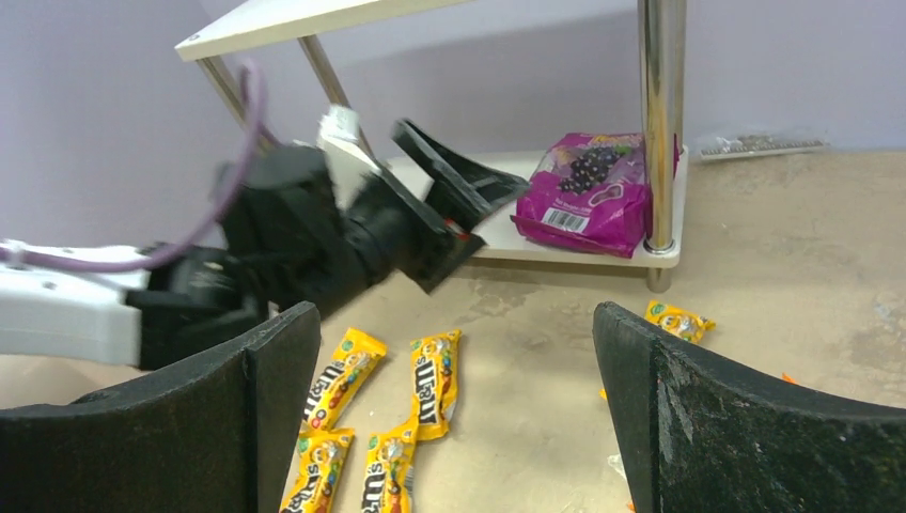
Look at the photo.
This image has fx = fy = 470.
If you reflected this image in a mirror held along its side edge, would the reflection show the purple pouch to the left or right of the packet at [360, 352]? left
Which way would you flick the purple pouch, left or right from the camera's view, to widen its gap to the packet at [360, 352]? right
